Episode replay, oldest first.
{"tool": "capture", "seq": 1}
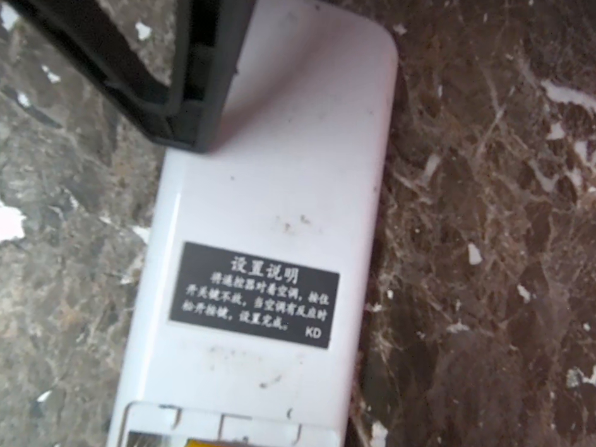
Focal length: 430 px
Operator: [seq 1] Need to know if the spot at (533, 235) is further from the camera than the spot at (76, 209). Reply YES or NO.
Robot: YES
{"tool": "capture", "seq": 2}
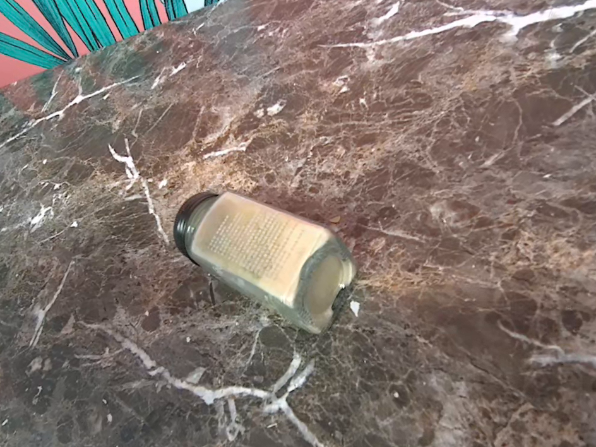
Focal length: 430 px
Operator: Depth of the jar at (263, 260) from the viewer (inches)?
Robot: 8.1
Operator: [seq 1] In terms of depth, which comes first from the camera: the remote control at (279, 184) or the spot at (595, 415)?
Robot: remote control at (279, 184)
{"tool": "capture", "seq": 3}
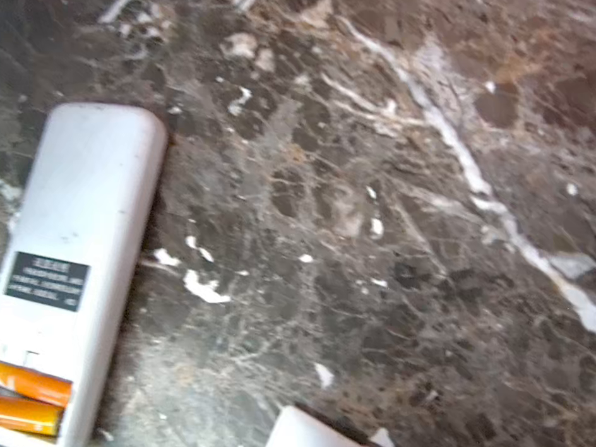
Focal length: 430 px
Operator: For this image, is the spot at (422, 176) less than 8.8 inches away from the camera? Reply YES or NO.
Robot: YES
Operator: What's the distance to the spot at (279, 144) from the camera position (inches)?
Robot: 7.1
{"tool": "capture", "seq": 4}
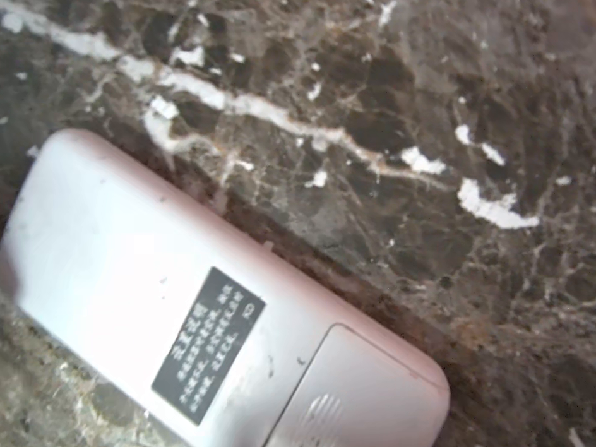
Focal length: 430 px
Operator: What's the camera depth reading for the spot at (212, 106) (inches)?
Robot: 5.3
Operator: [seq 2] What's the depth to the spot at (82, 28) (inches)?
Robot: 24.0
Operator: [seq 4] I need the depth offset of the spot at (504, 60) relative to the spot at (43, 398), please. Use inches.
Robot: -1.2
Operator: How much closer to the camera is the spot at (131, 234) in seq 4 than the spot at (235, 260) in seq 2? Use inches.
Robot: 3.8
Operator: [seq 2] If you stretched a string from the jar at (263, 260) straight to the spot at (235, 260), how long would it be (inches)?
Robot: 0.7
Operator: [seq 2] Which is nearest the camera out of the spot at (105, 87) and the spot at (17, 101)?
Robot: spot at (105, 87)
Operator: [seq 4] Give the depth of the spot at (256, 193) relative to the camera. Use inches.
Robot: 5.1
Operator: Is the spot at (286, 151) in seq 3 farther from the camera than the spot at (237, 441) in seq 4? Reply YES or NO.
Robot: YES
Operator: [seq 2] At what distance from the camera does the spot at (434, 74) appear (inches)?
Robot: 10.9
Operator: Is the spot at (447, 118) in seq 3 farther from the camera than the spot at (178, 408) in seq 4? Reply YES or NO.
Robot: YES
